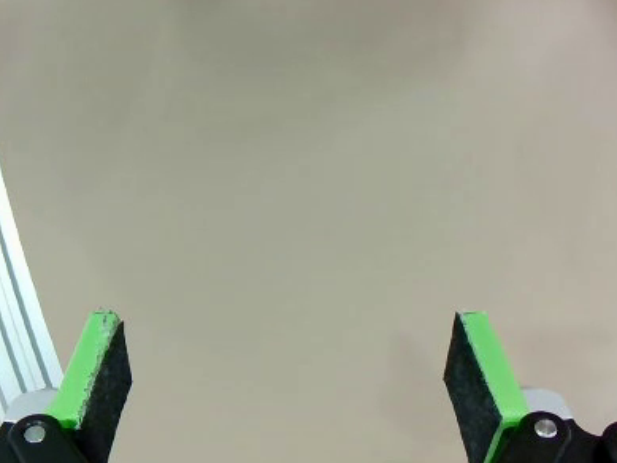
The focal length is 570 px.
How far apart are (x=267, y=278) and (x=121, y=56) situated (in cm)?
21.1

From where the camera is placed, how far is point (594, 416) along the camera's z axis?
445 mm

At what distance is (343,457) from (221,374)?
0.11 meters

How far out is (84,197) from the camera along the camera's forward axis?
16.62 inches

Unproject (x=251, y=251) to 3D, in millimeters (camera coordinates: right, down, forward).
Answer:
(-42, 15, 430)

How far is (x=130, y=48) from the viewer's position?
0.43 metres

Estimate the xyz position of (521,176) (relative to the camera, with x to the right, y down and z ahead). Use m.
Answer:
(0.174, -0.042, 0.452)

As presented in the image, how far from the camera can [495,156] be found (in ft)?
1.48

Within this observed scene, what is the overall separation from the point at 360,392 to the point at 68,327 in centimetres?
22.7

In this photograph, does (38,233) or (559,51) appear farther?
(559,51)

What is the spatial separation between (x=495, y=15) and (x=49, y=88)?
0.38 m

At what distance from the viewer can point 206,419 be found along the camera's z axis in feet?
1.37

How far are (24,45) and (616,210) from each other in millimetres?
524

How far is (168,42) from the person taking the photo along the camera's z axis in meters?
0.44

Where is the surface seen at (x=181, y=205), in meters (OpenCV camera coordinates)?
(-0.095, -0.019, 0.428)

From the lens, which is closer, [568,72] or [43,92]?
[43,92]

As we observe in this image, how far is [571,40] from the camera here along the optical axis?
46.5cm

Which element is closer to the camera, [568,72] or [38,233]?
[38,233]

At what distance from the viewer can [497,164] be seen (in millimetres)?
451

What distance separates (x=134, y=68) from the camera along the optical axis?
17.01 inches

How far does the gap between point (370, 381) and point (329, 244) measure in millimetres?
109
